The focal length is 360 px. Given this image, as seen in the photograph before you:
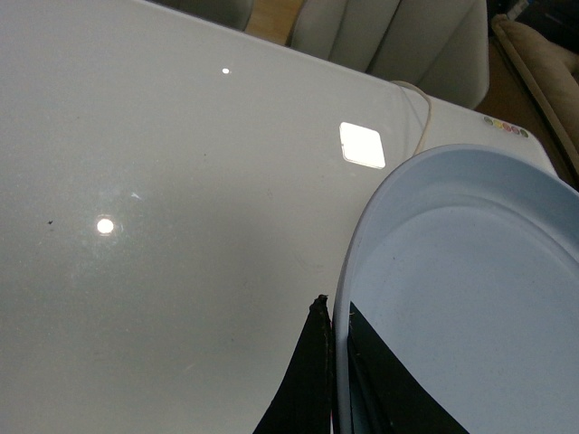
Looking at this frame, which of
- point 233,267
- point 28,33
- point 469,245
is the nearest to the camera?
point 469,245

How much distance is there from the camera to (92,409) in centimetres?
27.5

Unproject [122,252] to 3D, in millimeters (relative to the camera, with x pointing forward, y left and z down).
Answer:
(339, 158, 29)

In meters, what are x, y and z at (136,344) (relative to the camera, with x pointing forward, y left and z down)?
(0.306, 0.131, 0.104)

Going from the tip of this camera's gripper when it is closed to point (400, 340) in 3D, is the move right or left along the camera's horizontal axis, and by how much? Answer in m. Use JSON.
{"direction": "right", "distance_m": 0.028}

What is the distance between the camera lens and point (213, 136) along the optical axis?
0.455 m

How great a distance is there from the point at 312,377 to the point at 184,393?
0.905 ft

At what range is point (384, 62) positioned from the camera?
822 mm

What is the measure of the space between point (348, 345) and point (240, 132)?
1.411 feet

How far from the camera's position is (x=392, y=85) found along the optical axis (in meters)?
0.680

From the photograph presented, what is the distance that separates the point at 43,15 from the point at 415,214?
536 mm

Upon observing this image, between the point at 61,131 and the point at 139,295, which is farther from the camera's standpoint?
the point at 61,131

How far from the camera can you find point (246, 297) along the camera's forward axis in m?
0.365

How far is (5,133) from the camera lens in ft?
1.165

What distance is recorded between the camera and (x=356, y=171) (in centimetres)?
52.6

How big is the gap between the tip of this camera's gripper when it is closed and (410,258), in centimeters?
5.3

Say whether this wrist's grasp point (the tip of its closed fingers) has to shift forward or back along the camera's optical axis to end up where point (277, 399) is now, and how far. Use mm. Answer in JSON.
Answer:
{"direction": "back", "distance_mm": 35}

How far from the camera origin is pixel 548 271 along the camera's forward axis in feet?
0.550

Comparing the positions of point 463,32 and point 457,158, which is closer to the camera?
point 457,158

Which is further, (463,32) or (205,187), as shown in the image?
(463,32)

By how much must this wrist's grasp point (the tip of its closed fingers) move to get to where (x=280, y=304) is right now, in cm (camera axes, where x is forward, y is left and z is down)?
(27.5, 1.9, 6.4)

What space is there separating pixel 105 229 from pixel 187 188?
96 mm

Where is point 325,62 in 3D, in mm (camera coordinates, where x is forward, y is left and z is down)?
(634, -62, -281)

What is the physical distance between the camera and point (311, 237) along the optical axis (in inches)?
17.15

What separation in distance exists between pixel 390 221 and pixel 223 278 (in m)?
0.259

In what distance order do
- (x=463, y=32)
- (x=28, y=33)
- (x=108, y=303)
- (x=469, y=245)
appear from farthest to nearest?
(x=463, y=32), (x=28, y=33), (x=108, y=303), (x=469, y=245)

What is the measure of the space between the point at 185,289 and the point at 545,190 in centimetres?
29.4
